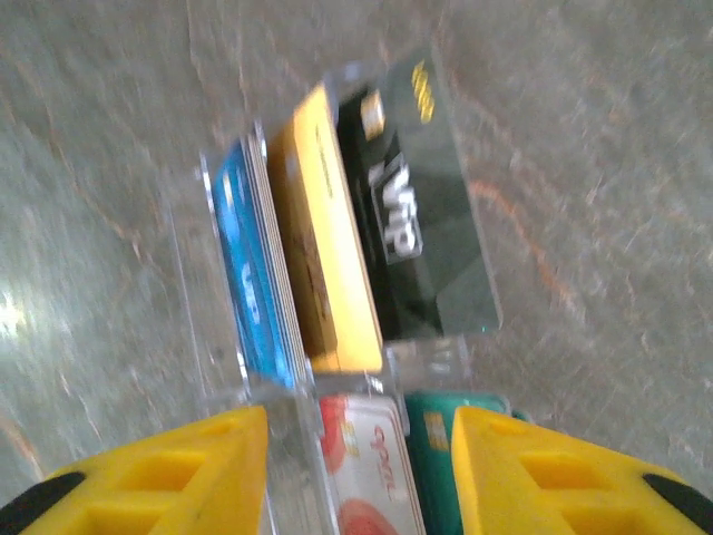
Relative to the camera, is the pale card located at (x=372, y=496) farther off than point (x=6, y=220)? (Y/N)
N.
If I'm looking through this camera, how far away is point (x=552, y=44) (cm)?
25.5
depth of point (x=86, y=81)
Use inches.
8.7
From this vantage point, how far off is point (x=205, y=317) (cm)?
21.4
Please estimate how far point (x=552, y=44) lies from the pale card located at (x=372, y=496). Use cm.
25.9
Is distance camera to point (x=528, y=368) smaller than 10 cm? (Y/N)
N.
